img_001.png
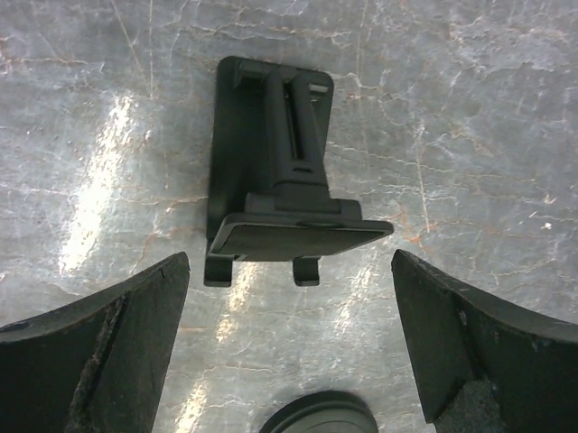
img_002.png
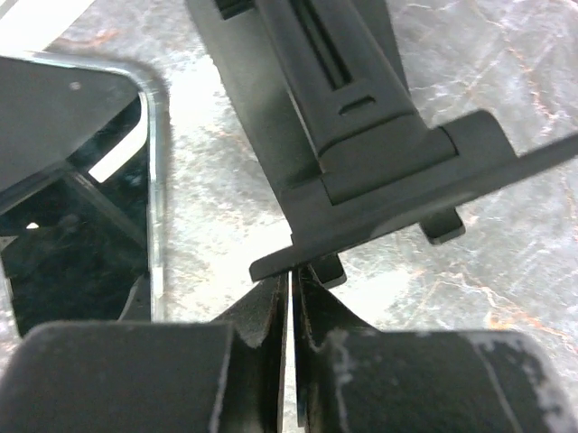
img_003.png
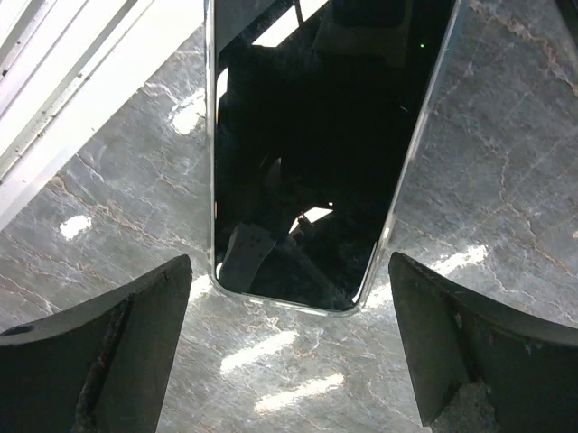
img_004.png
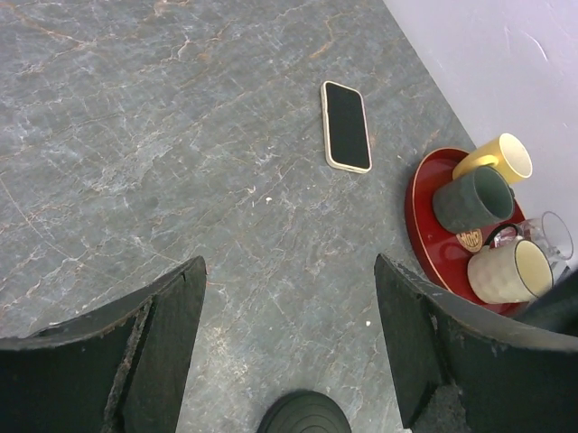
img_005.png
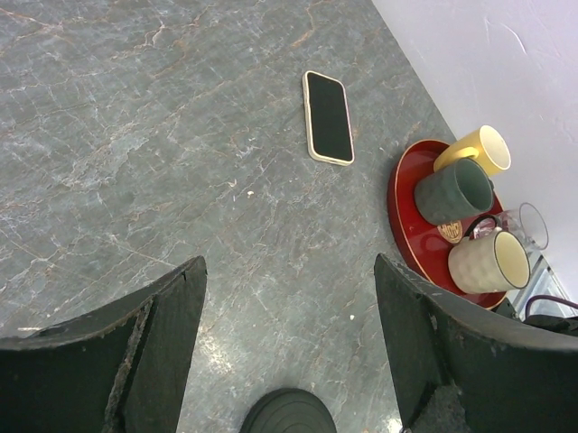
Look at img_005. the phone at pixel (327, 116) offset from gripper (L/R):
Right 5.2 centimetres
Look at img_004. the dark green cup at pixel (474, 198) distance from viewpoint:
50.8 centimetres
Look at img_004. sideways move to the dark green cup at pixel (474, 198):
Right 26.2 centimetres
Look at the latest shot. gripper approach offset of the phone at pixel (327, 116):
37.5 centimetres
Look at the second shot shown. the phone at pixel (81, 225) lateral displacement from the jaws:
Left 9.5 centimetres
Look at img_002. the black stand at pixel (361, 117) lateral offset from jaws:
Right 1.7 centimetres
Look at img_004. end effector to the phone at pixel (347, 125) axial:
37.4 centimetres
